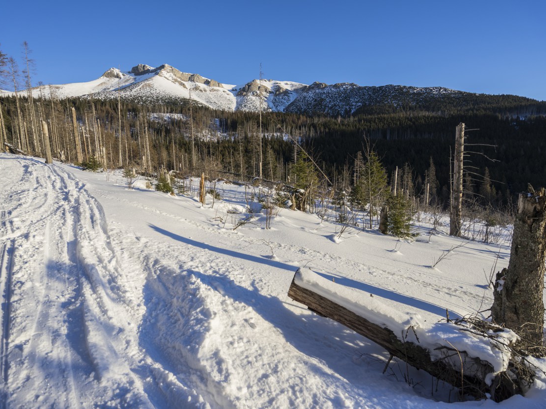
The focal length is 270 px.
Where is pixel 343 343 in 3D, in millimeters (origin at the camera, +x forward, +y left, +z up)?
(2736, -724, -1431)

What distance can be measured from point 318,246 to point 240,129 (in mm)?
76985

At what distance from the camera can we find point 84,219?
567 centimetres

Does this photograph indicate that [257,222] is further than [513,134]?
No

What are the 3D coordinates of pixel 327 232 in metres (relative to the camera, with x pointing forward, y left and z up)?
(7.19, -1.49, -0.76)

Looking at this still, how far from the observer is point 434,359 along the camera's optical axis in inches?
87.3

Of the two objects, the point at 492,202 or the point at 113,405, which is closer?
the point at 113,405

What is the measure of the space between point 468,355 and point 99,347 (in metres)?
3.05

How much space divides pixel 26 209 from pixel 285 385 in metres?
7.19

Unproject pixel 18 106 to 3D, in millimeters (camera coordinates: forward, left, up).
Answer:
(35204, 33556, 12874)

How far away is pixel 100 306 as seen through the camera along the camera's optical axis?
2861 mm

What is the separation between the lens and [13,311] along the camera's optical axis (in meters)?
2.69

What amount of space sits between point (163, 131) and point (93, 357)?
268 feet

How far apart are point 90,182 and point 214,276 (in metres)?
10.3

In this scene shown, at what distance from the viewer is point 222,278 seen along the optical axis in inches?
142

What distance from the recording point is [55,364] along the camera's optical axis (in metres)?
2.10

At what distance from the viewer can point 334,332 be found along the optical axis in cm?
287

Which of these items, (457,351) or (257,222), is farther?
(257,222)

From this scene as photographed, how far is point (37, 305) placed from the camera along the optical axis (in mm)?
2815

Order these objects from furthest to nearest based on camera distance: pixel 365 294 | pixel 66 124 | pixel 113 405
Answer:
1. pixel 66 124
2. pixel 365 294
3. pixel 113 405

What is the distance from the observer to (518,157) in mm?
62834

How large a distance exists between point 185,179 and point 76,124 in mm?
17066

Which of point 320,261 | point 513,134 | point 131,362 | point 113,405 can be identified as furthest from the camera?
point 513,134
